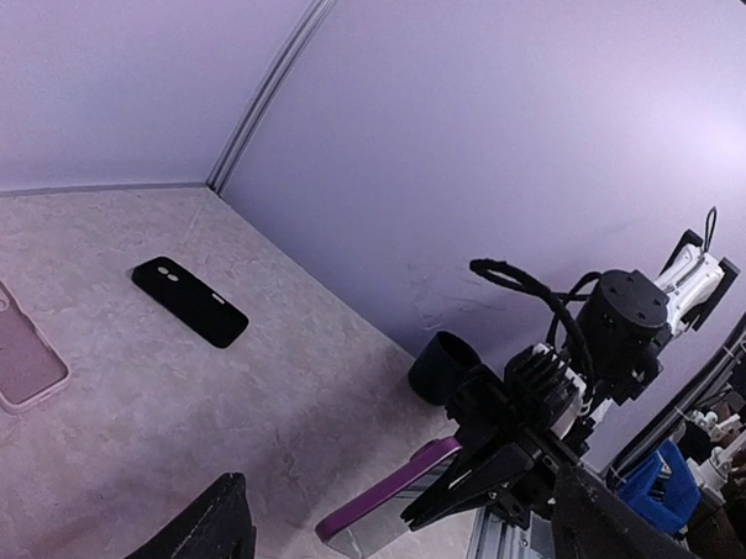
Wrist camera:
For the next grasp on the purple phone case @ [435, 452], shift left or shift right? right
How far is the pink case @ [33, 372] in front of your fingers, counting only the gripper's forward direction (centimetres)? 15.1
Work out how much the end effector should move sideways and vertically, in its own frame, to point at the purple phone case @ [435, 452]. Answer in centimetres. 1.4 to the right, 4.7 down
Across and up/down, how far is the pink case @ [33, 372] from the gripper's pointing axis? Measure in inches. 12.1 to the left, 4.1 down
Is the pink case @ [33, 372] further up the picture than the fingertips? yes
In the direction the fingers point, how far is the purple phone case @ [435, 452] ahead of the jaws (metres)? 0.055
